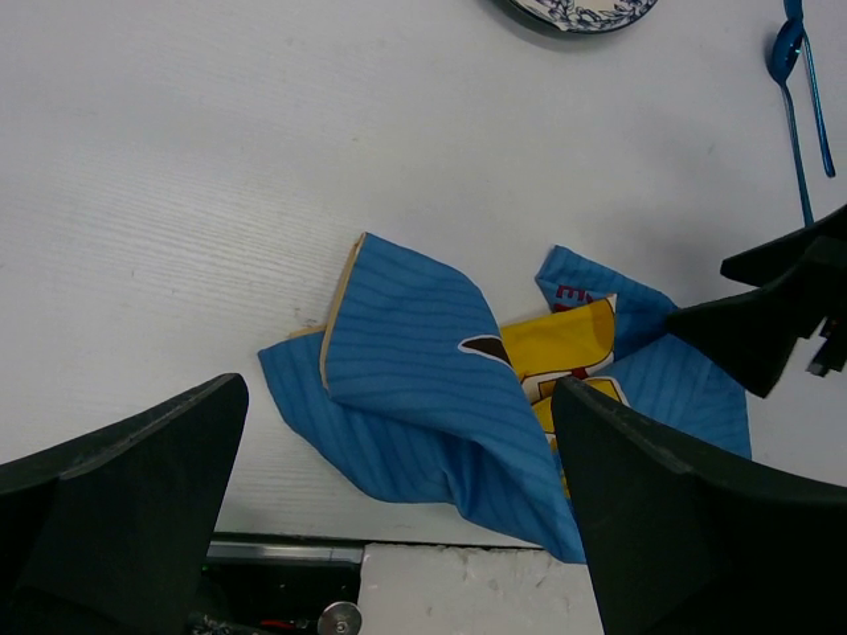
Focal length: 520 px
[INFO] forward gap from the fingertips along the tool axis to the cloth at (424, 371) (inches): 3.5
